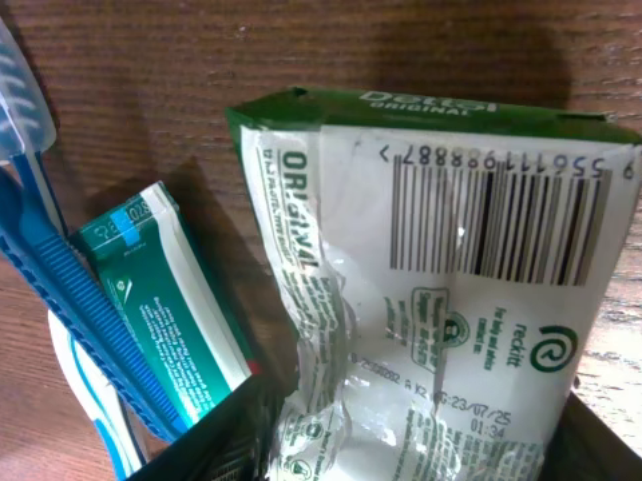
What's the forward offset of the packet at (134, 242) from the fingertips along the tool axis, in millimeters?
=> 20 mm more.
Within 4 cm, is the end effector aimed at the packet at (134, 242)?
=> No.
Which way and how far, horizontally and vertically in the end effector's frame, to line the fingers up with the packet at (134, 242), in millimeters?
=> The gripper should go 57 mm left and 28 mm up.
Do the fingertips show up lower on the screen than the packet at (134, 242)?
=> Yes.
